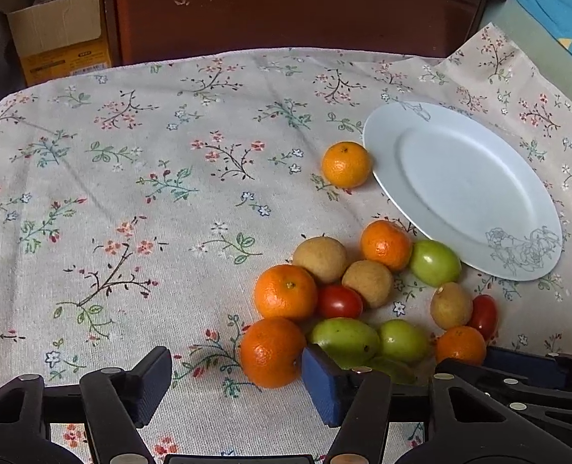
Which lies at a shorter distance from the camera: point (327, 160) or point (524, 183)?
Point (327, 160)
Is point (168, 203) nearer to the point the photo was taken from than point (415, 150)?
Yep
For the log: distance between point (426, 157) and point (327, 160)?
Roughly 107 mm
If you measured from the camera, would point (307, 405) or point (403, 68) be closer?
Point (307, 405)
